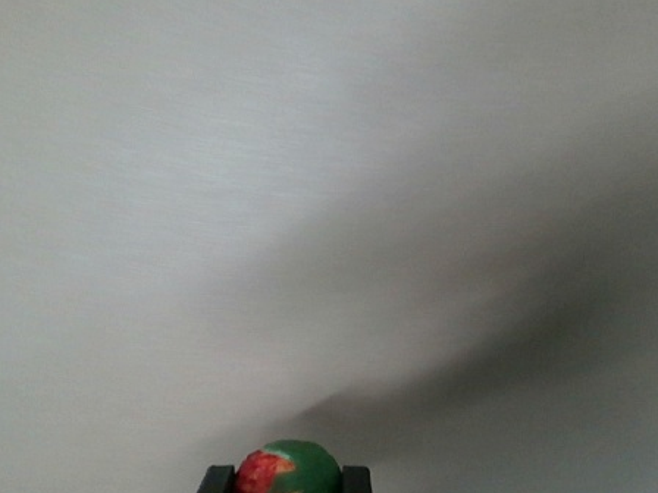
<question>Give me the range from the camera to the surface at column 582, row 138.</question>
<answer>Somewhere near 18.9 centimeters.</answer>
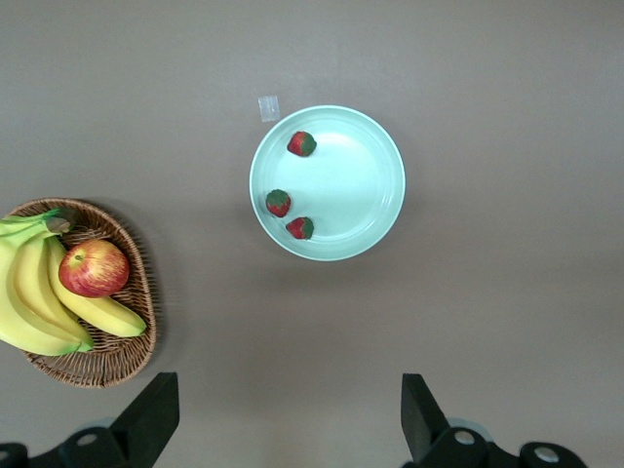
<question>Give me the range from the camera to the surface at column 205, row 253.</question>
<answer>Somewhere near 52.6 centimeters.</answer>
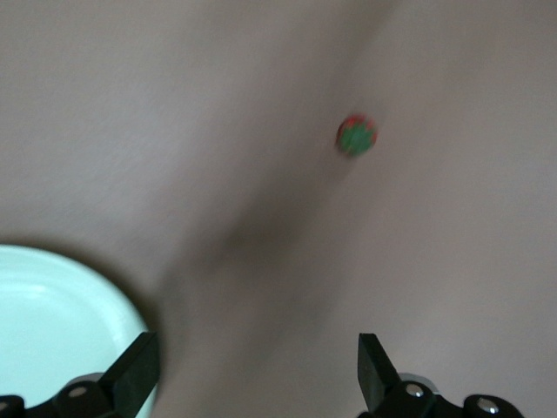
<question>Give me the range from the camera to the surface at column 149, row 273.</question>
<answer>Somewhere near 26.1 centimeters.</answer>
